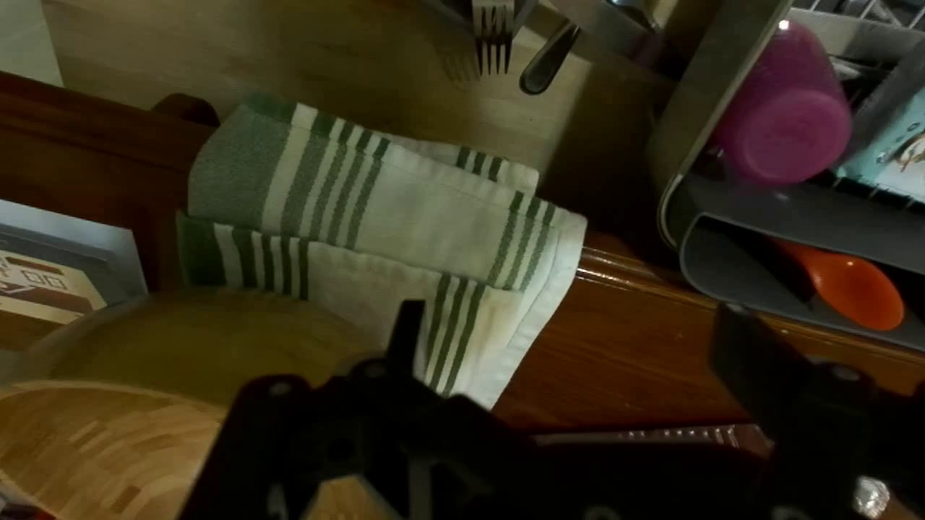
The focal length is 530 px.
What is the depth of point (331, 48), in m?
0.416
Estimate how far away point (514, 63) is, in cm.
41.0
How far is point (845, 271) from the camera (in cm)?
31.4
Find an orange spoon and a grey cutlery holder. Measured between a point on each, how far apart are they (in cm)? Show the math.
Orange spoon: at (853, 284), depth ≈ 31.0 cm
Grey cutlery holder: at (727, 211), depth ≈ 30.0 cm
Difference across the image ≈ 8.9 cm
Depth difference = 31.0 − 30.0 = 1.0 cm
Distance = √(difference across the image² + depth difference²) = √(8.9² + 1.0²) = 9.0 cm
